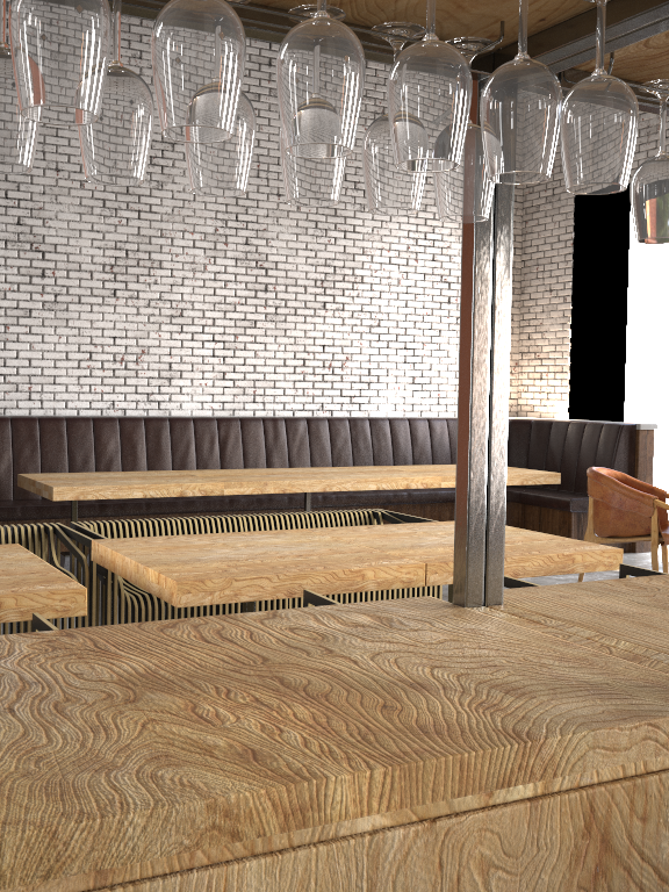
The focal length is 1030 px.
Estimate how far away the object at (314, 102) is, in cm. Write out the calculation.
Opposite edges: (321, 0), (319, 205)
Real span ≈ 29.5 cm
Span in the image = √((321 − 319)² + (205 − 0)²) = 205 px
Distance = focal length × real span ÷ span in the image = 1030 × 29.5 ÷ 205 = 148.2 cm
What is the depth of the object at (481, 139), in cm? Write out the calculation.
Opposite edges: (474, 36), (459, 223)
Real span ≈ 29.1 cm
Span in the image = √((474 − 459)² + (223 − 36)²) = 188 px
Distance = focal length × real span ÷ span in the image = 1030 × 29.1 ÷ 188 = 159.4 cm
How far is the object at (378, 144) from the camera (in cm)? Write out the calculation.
Opposite edges: (395, 21), (394, 214)
Real span ≈ 28.8 cm
Span in the image = √((395 − 394)² + (214 − 21)²) = 193 px
Distance = focal length × real span ÷ span in the image = 1030 × 28.8 ÷ 193 = 153.7 cm
